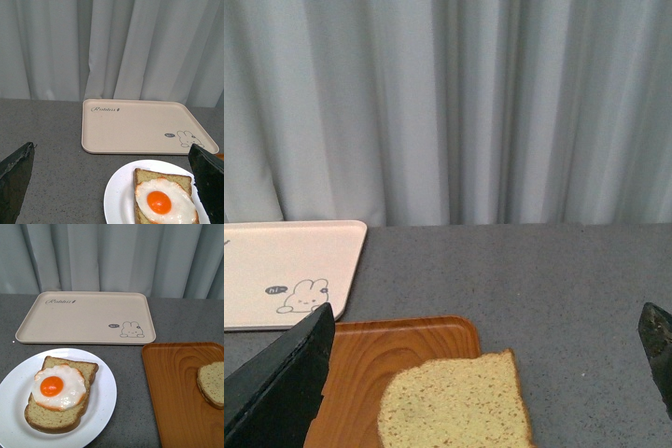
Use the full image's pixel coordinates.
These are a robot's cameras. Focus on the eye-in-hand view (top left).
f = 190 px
The TCP must translate sideways to align with the plate at (119, 198), by four centimetres right.
Moving straight along its axis, the tool tip reaches the level of the plate at (119, 198) after fifteen centimetres.
